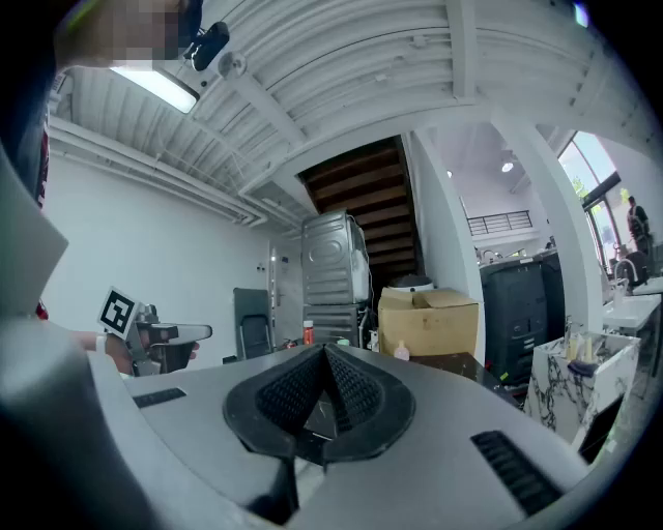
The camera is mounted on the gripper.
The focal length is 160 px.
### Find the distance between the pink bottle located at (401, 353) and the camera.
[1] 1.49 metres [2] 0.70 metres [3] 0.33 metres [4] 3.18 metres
[2] 0.70 metres

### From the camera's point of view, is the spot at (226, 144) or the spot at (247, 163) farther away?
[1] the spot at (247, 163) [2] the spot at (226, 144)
[1] the spot at (247, 163)

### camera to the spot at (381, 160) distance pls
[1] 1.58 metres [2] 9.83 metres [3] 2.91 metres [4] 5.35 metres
[1] 1.58 metres

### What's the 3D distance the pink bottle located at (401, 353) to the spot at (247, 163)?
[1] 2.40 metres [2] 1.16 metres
[1] 2.40 metres

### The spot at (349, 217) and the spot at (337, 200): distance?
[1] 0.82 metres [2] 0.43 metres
[1] 0.82 metres

